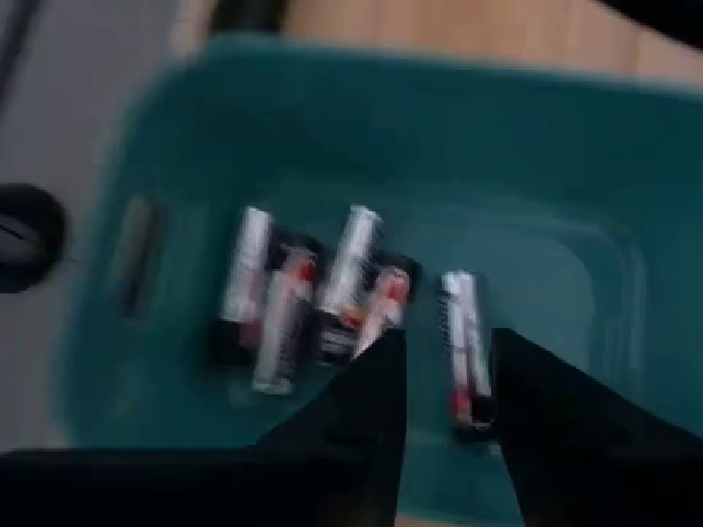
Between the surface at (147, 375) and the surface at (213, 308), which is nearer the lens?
The surface at (147, 375), I think.
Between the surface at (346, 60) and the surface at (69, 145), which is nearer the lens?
The surface at (346, 60), I think.
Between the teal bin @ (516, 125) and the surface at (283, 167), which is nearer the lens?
The teal bin @ (516, 125), I think.
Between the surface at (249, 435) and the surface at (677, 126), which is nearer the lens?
The surface at (677, 126), I think.
